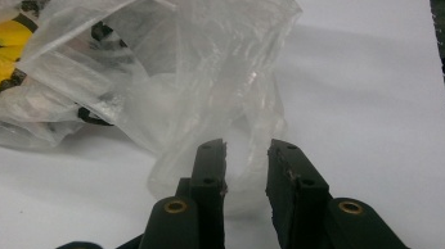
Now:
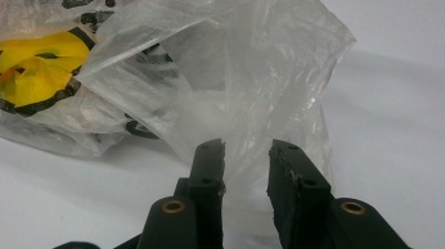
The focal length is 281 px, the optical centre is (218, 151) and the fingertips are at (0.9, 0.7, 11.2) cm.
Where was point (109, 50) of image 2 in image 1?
[47, 35]
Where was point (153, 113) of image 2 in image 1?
[99, 98]
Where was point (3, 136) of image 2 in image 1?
out of view
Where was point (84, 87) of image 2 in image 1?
[29, 76]
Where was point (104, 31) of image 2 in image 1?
[44, 16]
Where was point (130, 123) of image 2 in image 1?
[81, 111]
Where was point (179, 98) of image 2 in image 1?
[134, 83]
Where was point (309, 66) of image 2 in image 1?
[247, 39]
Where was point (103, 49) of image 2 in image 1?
[41, 34]
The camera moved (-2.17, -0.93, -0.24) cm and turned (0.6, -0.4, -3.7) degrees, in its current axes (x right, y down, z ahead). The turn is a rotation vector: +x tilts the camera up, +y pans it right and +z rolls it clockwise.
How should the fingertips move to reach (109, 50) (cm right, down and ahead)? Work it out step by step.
In image 1: (47, 35)
Lens distortion: small
Corrected for the turn = (47, 35) rotated by (-0.6, 0.4, 3.7) degrees = (58, 28)
Parallax in x = 58 - 109 = -51 px
Pixels from centre = 58 - 218 = -160 px
Depth = (focal length · move right - pixels from centre · move ahead) / parallax = (281 · (-2.17) - (-160) · (-0.24)) / (-51) = (-609.77 - 38.4) / (-51) = -648.17 / (-51) = 12.7 cm
Right of the camera = (x - centre x) · depth / focal length = (109 - 218) · 12.7 / 281 = -4.9 cm
Down from the camera = (y - centre y) · depth / focal length = (50 - 151) · 12.7 / 281 = -4.6 cm
From the fingertips = (right, down, depth) - fingertips = (-4.9, -4.6, 12.7) - (0.9, 0.7, 11.2) = (-5.8, -5.3, 1.5) cm
Would closing now pinch that exact spot? no
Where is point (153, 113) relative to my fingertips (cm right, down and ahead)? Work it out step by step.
In image 1: (99, 98)
Lens distortion: small
Corrected for the turn = (99, 98) rotated by (-0.6, 0.4, 3.7) degrees = (105, 94)
Parallax in x = 105 - 153 = -48 px
Pixels from centre = 105 - 218 = -113 px
Depth = (focal length · move right - pixels from centre · move ahead) / parallax = (281 · (-2.17) - (-113) · (-0.24)) / (-48) = (-609.77 - 27.12) / (-48) = -636.89 / (-48) = 13.3 cm
Right of the camera = (x - centre x) · depth / focal length = (153 - 218) · 13.3 / 281 = -3.1 cm
Down from the camera = (y - centre y) · depth / focal length = (113 - 151) · 13.3 / 281 = -1.8 cm
From the fingertips = (right, down, depth) - fingertips = (-3.1, -1.8, 13.3) - (0.9, 0.7, 11.2) = (-4.0, -2.5, 2.1) cm
Would closing now pinch that exact spot? no
